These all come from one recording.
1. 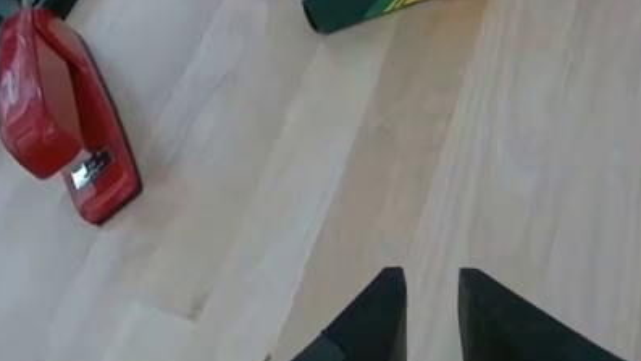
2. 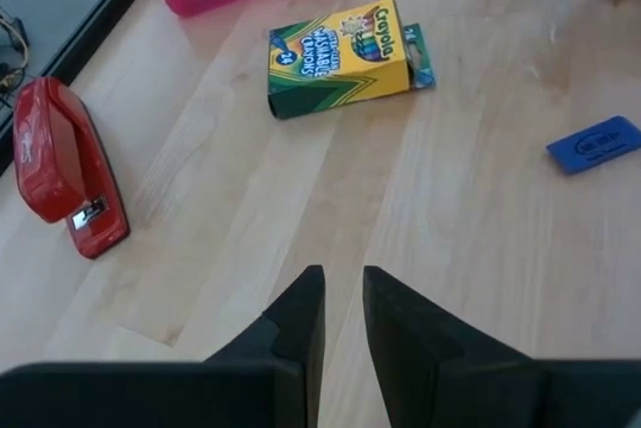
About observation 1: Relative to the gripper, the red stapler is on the left.
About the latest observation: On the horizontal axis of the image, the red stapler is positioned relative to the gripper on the left.
